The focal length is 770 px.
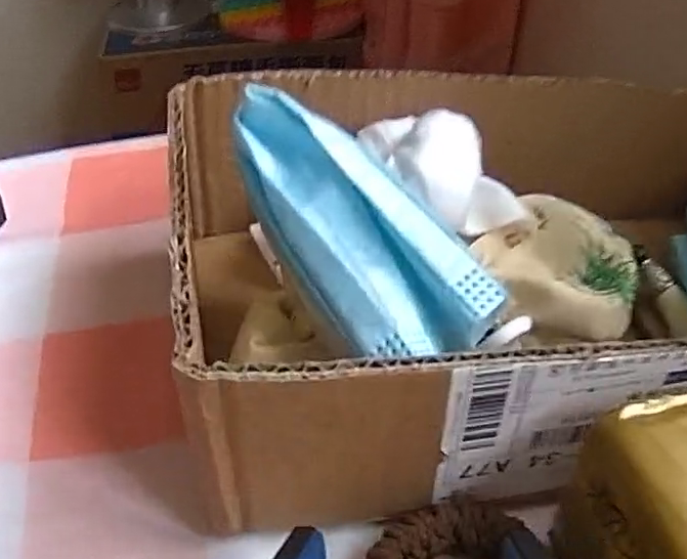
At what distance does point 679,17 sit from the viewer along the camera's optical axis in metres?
0.526

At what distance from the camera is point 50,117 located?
3.809 feet

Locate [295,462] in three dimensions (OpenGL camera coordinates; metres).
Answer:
(-0.012, -0.042, -0.175)

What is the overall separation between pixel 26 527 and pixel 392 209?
139 mm

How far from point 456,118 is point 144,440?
14.3 centimetres

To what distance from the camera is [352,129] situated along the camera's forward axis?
269mm

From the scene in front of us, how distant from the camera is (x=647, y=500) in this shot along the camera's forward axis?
14.6cm

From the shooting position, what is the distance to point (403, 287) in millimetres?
182

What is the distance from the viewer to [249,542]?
201mm

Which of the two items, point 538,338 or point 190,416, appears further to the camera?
point 538,338

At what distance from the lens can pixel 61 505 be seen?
0.688 feet

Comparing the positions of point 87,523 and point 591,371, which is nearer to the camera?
point 591,371

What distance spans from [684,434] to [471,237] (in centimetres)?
11.7

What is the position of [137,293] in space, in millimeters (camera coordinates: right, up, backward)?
(-77, -4, -280)

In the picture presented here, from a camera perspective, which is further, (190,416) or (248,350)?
(248,350)

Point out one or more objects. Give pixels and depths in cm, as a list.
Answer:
- cream pouch [567,271]: 25.2 cm
- cardboard box [320,416]: 16.5 cm

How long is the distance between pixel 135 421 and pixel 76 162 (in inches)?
6.39

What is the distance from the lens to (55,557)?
196 millimetres
